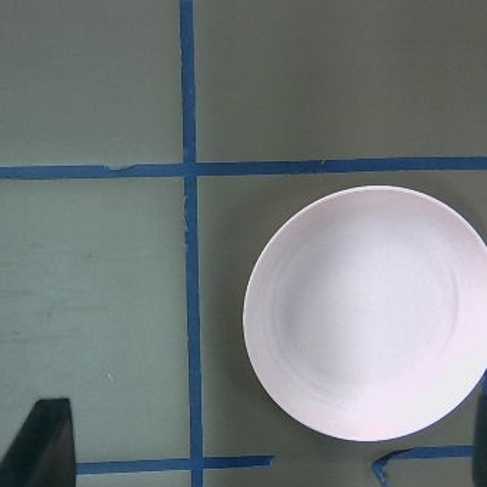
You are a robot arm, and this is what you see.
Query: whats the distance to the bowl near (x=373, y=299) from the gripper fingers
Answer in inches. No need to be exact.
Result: 15
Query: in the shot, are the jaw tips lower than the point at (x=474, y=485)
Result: no
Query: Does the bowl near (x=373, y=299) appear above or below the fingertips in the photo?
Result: above
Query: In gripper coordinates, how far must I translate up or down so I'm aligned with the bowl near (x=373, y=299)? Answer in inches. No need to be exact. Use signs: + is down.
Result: 3
